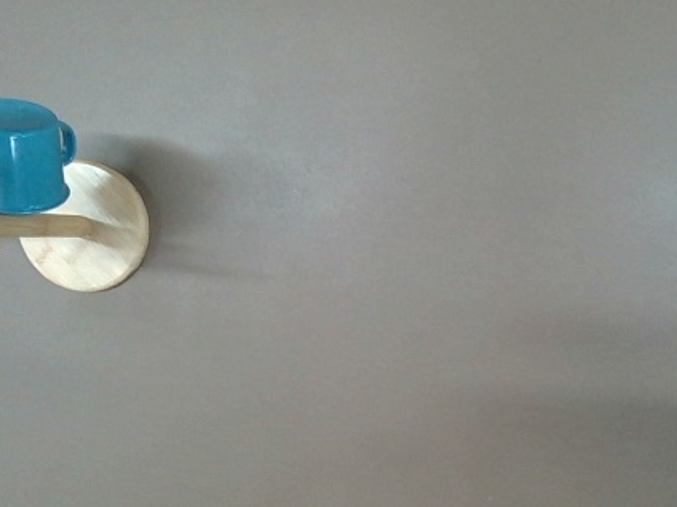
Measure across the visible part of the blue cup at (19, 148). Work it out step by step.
True size ≈ 8.9 cm
Opposite edges: (19, 99), (19, 212)
Size in the image = 212 - 99 = 113 px
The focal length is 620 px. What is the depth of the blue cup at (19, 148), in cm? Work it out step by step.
Distance = focal length × true size / size in the image = 620 × 8.9 / 113 = 48.8 cm
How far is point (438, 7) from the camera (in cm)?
59.3
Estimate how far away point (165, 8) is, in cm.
59.9
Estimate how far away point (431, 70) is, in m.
0.601
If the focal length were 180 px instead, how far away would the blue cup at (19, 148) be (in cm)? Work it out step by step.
Distance = focal length × true size / size in the image = 180 × 8.9 / 113 = 14.2 cm
